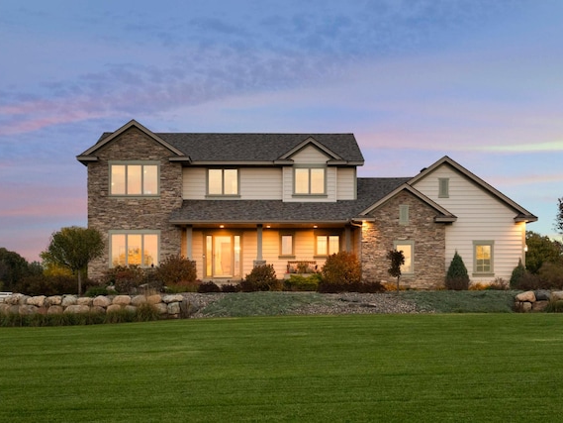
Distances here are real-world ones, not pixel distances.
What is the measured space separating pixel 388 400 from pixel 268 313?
434 inches

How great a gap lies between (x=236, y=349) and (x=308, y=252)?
795 inches

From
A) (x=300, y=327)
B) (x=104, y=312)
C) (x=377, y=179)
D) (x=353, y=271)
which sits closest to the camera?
(x=300, y=327)

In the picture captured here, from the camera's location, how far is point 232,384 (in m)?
8.94

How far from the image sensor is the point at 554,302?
20313 millimetres

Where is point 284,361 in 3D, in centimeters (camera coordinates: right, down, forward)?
(5, 248, 1065)

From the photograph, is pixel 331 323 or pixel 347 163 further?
pixel 347 163

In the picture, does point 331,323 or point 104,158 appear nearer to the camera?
point 331,323

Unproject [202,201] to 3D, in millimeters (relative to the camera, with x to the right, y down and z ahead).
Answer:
(-3954, -495, 32042)

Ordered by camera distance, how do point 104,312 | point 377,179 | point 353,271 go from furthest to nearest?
point 377,179
point 353,271
point 104,312

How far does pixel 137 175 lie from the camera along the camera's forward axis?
30760mm

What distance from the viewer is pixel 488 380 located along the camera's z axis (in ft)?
29.8

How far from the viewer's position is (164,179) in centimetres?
3083

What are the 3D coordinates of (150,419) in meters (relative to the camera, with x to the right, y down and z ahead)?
(-1.50, 2.38, 7.35)

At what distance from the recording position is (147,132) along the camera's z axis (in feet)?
100

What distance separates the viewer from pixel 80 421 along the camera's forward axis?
7.35 m

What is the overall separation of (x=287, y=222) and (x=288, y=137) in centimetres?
665

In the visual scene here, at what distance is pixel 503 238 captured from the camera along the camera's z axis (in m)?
31.0

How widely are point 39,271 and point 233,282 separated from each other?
89.2ft

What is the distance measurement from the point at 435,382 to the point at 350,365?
1663 millimetres

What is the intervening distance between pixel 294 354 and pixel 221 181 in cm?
2179

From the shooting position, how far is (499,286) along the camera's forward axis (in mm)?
28788

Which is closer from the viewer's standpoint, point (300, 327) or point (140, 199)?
point (300, 327)
